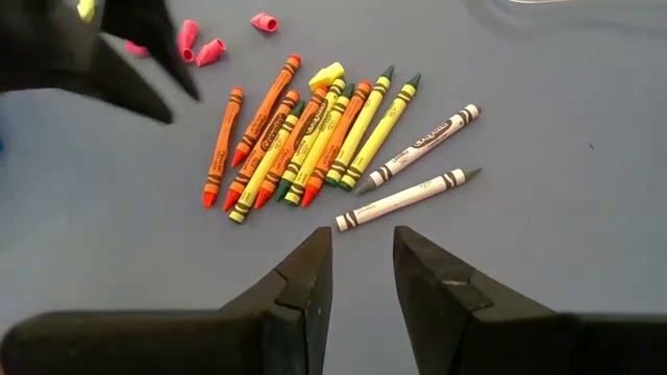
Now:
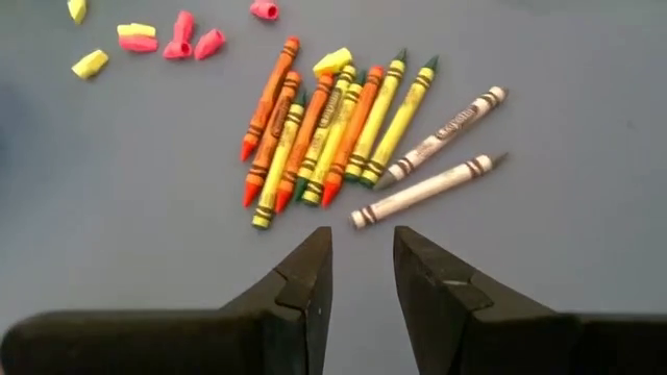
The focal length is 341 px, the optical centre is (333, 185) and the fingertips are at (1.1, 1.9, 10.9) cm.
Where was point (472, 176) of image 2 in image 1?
[447, 188]
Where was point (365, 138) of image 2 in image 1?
[347, 145]
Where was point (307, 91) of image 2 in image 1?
[300, 102]
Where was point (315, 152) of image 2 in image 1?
[299, 157]
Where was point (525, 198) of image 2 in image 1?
[494, 209]
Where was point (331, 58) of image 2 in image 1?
[325, 72]
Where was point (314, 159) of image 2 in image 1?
[298, 164]
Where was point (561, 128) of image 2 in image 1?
[528, 146]
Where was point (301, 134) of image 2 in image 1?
[288, 140]
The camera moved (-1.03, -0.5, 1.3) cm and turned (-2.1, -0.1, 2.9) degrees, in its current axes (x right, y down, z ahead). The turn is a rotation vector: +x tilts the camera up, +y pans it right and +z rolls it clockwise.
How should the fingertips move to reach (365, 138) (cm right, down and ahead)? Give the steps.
Match in image 1: (347, 145)
Lens distortion: small
Corrected for the turn = (347, 145) rotated by (2.1, 0.1, -2.9) degrees = (345, 132)
Parallax in x = 345 - 365 = -20 px
Pixels from centre = 345 - 333 = 12 px
Depth = (focal length * move right - pixels from centre * move ahead) / parallax = (341 * (-1.03) - 12 * 1.3) / (-20) = (-351.23 - 15.6) / (-20) = -366.83 / (-20) = 18.3 cm
Right of the camera = (x - centre x) * depth / focal length = (365 - 333) * 18.3 / 341 = 1.7 cm
Down from the camera = (y - centre y) * depth / focal length = (138 - 185) * 18.3 / 341 = -2.5 cm
From the fingertips = (right, down, depth) - fingertips = (1.7, -2.5, 18.3) - (1.1, 1.9, 10.9) = (0.6, -4.4, 7.4) cm
Between the fingers? no
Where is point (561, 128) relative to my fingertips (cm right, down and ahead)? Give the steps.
Match in image 1: (528, 146)
Lens distortion: small
Corrected for the turn = (528, 146) rotated by (2.1, 0.1, -2.9) degrees = (527, 123)
Parallax in x = 527 - 561 = -34 px
Pixels from centre = 527 - 333 = 194 px
Depth = (focal length * move right - pixels from centre * move ahead) / parallax = (341 * (-1.03) - 194 * 1.3) / (-34) = (-351.23 - 252.2) / (-34) = -603.43 / (-34) = 17.7 cm
Right of the camera ~ 12.0 cm
Down from the camera ~ -3.0 cm
From the fingertips = (right, down, depth) - fingertips = (12.0, -3.0, 17.7) - (1.1, 1.9, 10.9) = (10.9, -4.9, 6.8) cm
Between the fingers? no
